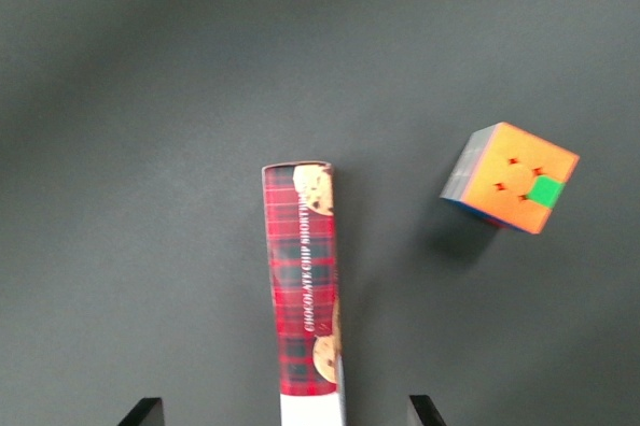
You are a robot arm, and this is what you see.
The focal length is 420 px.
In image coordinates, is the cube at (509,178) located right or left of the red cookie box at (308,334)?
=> right
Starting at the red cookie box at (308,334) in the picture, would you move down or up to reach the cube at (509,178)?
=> up
